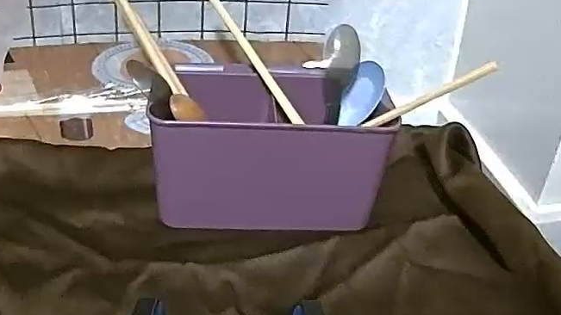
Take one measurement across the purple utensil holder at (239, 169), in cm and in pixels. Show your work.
Real size ≈ 17.8 cm
Opposite edges: (153, 146), (391, 149)
Size in pixels = √((391 − 153)² + (149 − 146)²) = 238 px
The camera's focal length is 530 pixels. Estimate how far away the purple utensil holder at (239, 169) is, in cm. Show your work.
Depth = focal length × real size ÷ size in pixels = 530 × 17.8 ÷ 238 = 39.6 cm
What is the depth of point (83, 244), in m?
0.401
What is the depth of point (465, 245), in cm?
41.0
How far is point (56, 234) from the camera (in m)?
0.404
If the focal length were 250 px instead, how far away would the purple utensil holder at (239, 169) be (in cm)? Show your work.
Depth = focal length × real size ÷ size in pixels = 250 × 17.8 ÷ 238 = 18.7 cm
